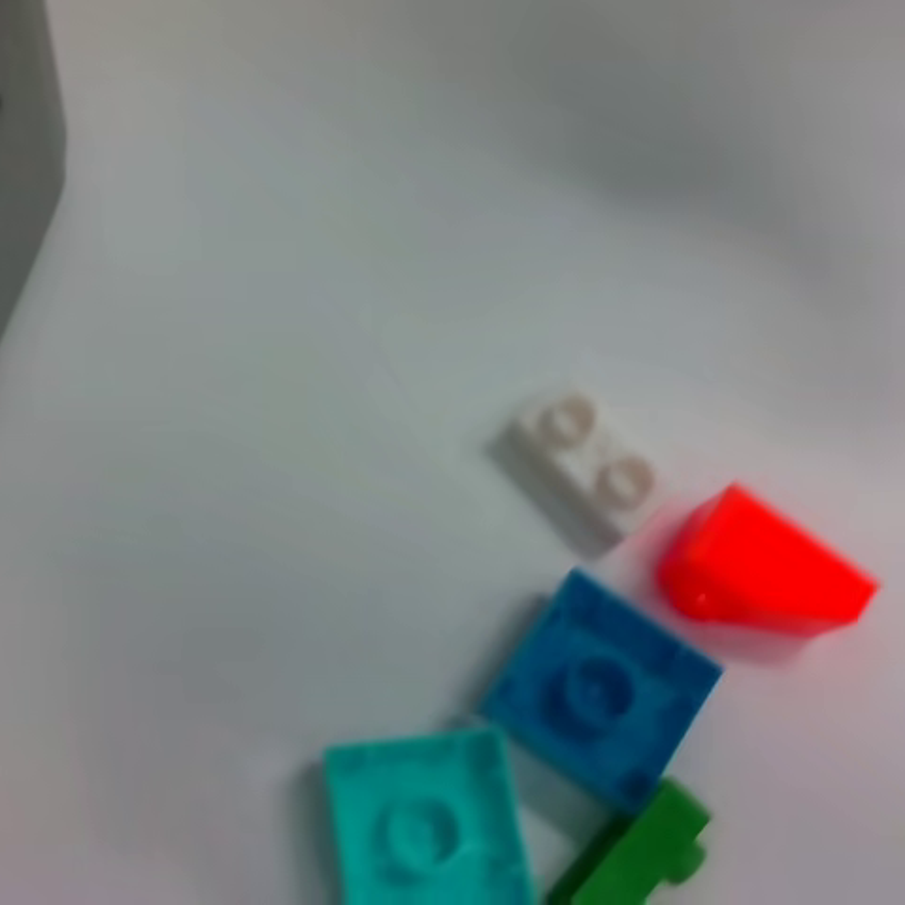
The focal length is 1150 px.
is the small white block at [594, 472] thinner than 0.75 centimeters across
Return a boolean.
Answer:
false
What's the grasp width for the blue block at [598, 692]? (Unit: centimeters)
Answer:
approximately 3.1 centimeters
How far is the red block at [741, 564] located from the blue block at [598, 692]? (Unit: centimeters)
Answer:
approximately 3.5 centimeters
